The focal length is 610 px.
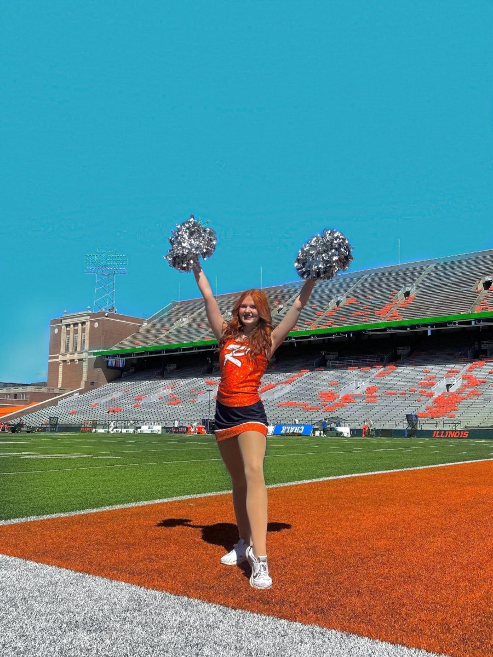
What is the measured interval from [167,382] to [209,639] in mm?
49717

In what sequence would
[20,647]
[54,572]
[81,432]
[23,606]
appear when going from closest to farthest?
[20,647] → [23,606] → [54,572] → [81,432]

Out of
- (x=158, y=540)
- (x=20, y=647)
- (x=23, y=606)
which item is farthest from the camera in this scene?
(x=158, y=540)

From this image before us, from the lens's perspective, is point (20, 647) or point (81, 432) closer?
point (20, 647)

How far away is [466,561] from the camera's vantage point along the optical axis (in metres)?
4.11

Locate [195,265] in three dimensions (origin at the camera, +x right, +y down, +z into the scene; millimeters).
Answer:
(-403, -493, 4785)

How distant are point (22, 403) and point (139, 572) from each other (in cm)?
5878

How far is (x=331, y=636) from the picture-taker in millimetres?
2680

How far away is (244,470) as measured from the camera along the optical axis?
3883mm

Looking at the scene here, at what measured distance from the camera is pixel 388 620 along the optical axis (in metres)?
2.90

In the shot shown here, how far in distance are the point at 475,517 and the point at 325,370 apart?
39416 mm

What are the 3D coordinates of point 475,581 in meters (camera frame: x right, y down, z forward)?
(1.35, 1.50, 3.60)

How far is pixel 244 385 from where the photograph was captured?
3.94m

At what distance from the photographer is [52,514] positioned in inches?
237

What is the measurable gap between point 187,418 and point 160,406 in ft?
16.3

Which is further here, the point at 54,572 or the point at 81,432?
the point at 81,432

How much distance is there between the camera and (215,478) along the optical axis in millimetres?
9805

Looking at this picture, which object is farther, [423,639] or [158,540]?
[158,540]

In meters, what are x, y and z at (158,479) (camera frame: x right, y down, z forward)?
(-1.39, 2.40, 9.63)

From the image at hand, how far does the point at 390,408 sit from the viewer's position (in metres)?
35.4

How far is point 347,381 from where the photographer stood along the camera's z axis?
41281 millimetres

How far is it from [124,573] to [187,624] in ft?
3.18

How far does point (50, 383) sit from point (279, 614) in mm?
68392
